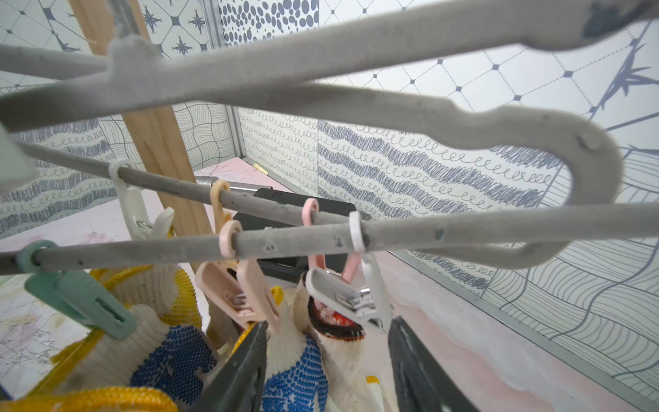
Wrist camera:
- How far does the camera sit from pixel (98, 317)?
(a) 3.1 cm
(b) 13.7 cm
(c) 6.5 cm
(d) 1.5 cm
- b
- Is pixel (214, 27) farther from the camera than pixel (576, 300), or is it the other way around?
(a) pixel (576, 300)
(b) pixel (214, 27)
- b
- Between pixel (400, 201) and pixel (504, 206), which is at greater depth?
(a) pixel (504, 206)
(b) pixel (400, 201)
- b
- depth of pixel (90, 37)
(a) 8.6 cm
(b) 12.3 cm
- b
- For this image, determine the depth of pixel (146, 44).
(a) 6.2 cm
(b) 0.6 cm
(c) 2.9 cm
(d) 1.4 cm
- a
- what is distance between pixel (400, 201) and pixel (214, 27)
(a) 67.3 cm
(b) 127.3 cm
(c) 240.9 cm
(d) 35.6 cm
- a
